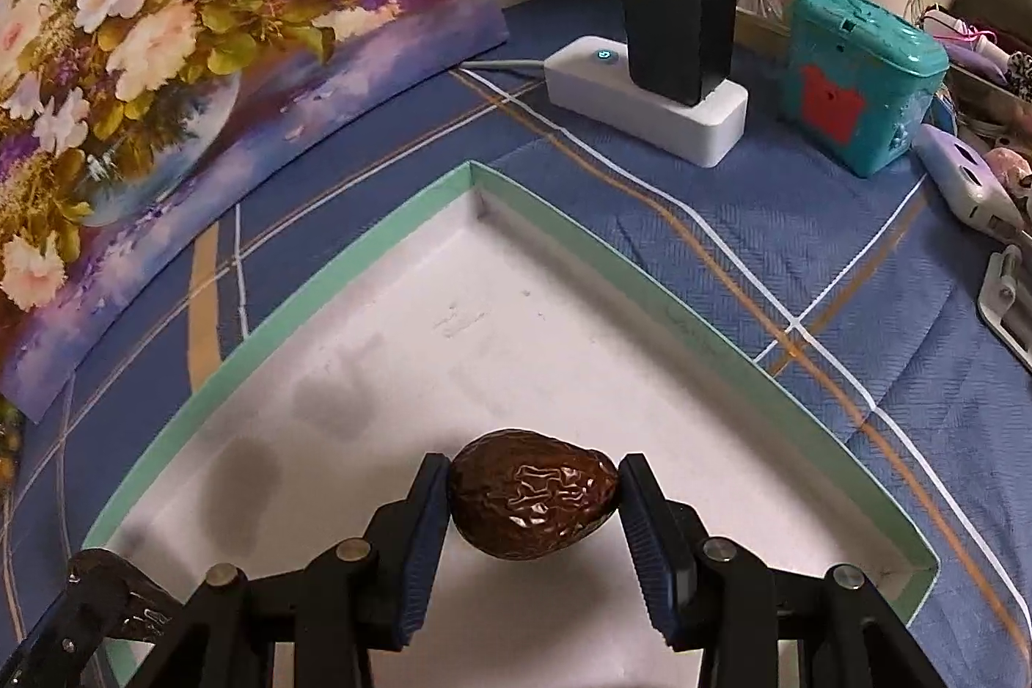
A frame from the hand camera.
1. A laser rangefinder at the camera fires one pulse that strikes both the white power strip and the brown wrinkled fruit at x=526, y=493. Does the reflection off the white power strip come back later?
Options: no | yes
yes
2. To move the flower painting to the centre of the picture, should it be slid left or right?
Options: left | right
right
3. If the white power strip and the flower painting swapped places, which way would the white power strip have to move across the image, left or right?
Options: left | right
left
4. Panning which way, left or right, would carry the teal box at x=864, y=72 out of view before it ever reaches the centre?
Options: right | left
left
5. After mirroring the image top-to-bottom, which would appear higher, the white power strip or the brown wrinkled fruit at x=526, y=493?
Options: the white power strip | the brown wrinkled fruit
the brown wrinkled fruit
